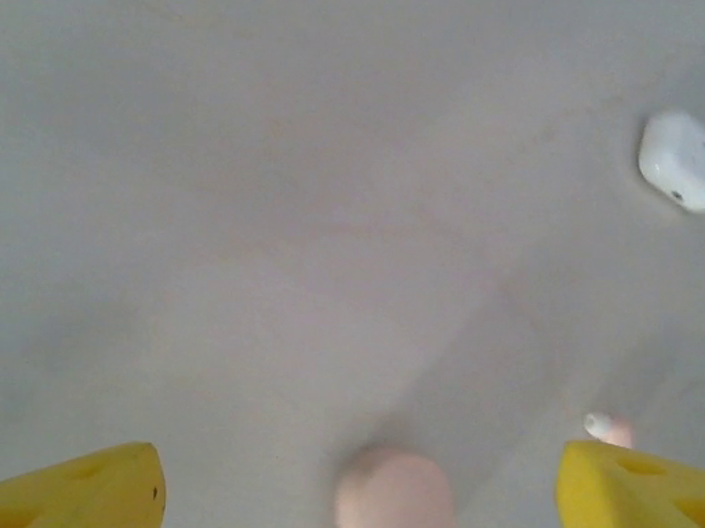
Operator: Tell me the distance from the viewpoint to the point at (137, 90). In inches, please.
Robot: about 7.5 inches
Operator: Is the point at (275, 79) more than 4 inches from where the picture was taken? (Y/N)
Robot: Y
Operator: So is the point at (62, 137) further from the camera than 12 inches, would you say? (Y/N)
Robot: N
Operator: Tell me how far it is between the point at (633, 228) and the point at (275, 79). In inches, please.
Robot: about 8.2 inches
Operator: What depth would a depth sensor at the camera report for the point at (429, 447) (inches)?
Robot: about 8.9 inches
Operator: Find the distance between the point at (512, 303) and the camera. In inches, please.
Robot: about 10.0 inches
Operator: I'd like the distance from the camera to the point at (633, 228). In inches, please.
Robot: about 11.7 inches
